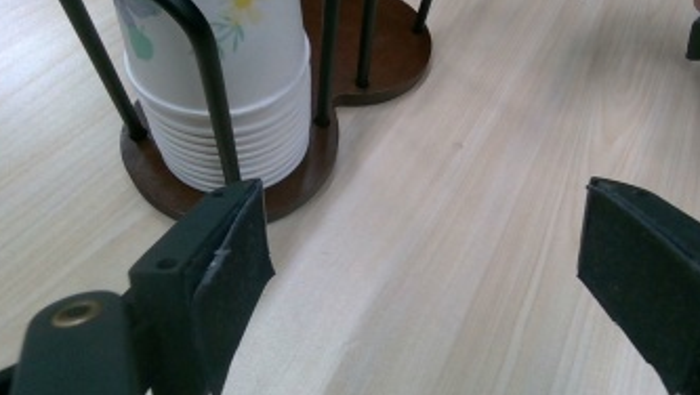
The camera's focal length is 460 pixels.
Could you tell me how far apart the flower-printed cups at (x=240, y=40) and the point at (x=591, y=301) really are?
Answer:
195 mm or so.
Give me the range from the camera to the flower-printed cups at (x=240, y=40).
Answer:
Approximately 153 mm.
Find the distance between the point at (x=299, y=38) and the point at (x=358, y=288).
Answer:
It's about 111 mm.
